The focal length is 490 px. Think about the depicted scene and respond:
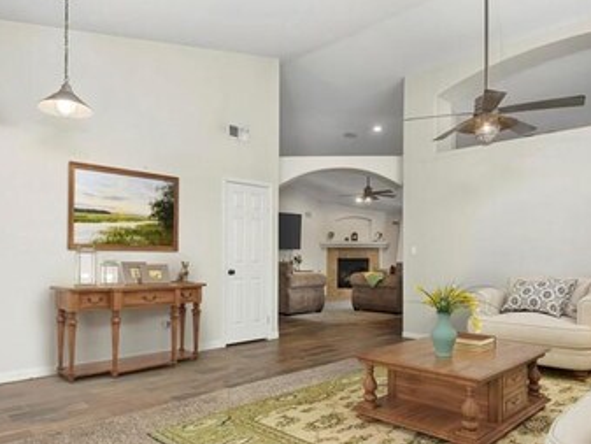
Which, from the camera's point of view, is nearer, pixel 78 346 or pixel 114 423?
pixel 114 423

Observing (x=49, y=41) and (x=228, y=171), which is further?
(x=228, y=171)

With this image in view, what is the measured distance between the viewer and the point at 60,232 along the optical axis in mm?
4335

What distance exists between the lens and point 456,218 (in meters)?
6.02

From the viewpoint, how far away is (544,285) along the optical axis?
483cm

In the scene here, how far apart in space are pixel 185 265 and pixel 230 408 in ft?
6.95

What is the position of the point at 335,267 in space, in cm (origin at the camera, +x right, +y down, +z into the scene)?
(96, 117, 1208)

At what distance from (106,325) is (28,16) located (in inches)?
112

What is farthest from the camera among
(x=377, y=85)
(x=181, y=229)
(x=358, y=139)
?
(x=358, y=139)

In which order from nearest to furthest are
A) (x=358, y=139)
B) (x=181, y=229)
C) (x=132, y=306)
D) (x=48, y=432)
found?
(x=48, y=432) < (x=132, y=306) < (x=181, y=229) < (x=358, y=139)

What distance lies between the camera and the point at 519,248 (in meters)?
5.49

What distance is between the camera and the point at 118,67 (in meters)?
4.83

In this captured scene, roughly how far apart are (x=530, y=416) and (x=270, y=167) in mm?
4080

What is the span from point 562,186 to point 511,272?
103 cm

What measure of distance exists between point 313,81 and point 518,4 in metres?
2.70

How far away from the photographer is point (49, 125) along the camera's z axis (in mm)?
4337

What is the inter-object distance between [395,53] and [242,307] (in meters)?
3.47

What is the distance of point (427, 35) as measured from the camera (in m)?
5.39

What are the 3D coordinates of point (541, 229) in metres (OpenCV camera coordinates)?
(2.59, 0.10, 5.35)

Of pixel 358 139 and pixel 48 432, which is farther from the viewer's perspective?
pixel 358 139

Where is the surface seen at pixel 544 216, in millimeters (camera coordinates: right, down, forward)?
(2610, -32, 5331)

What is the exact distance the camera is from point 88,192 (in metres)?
4.53

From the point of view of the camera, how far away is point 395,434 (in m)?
2.81
